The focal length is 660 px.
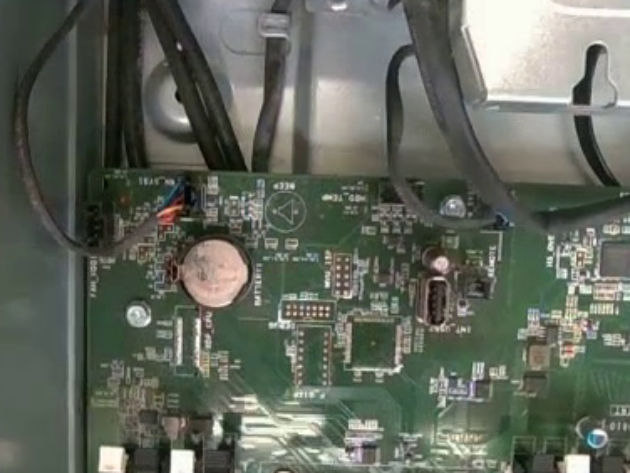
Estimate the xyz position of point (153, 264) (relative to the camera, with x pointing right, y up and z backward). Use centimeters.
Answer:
(-5.0, -0.9, -20.5)

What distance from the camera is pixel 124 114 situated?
21.7 cm

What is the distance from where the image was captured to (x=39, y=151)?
173 millimetres

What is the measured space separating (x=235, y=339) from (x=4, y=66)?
0.323 ft

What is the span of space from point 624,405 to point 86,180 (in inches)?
7.16

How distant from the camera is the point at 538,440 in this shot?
0.20m

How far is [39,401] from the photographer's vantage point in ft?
0.58

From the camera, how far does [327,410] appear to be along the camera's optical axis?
205mm

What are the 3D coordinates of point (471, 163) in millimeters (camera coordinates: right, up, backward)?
(34, 16, -144)

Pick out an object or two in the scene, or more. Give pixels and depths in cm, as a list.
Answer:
- motherboard (342,358): 20.5 cm

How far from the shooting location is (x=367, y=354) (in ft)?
0.67

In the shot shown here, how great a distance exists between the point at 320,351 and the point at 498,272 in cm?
6.0

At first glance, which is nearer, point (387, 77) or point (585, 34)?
point (585, 34)

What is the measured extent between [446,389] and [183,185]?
101mm

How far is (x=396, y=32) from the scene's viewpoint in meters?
0.22

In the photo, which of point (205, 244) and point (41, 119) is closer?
point (41, 119)

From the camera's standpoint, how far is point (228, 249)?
0.650ft

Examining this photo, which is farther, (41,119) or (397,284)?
(397,284)
